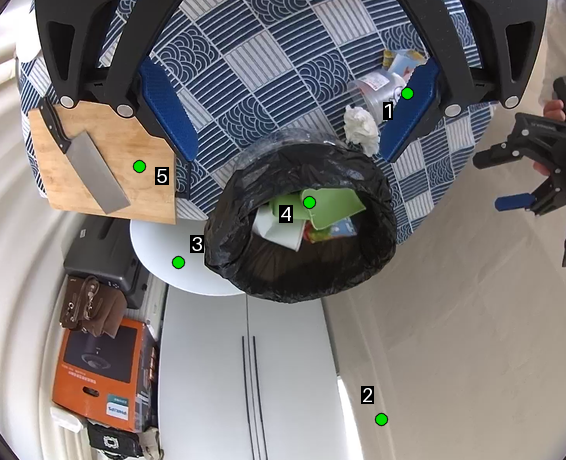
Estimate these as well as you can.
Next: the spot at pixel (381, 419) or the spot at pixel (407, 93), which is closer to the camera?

The spot at pixel (407, 93)

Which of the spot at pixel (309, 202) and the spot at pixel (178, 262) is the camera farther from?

The spot at pixel (178, 262)

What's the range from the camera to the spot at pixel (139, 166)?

14.0 inches

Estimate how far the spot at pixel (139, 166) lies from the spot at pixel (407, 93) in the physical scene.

16.4 inches

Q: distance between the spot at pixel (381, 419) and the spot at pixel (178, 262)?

41.9 inches

